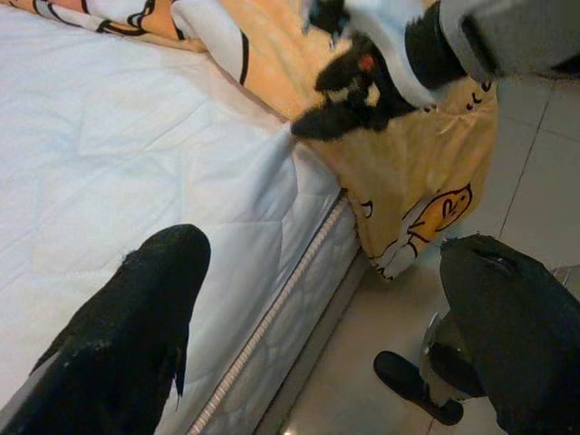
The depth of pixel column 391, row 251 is 61.6 centimeters.
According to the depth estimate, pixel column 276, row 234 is 32.0 centimeters from the camera.
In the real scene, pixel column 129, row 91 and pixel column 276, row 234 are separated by 20.2 centimeters, point to point.
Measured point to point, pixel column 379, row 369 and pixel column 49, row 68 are 73.6 centimeters apart.
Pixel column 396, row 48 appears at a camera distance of 21.6 centimeters.
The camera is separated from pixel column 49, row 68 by 37.6 centimeters.
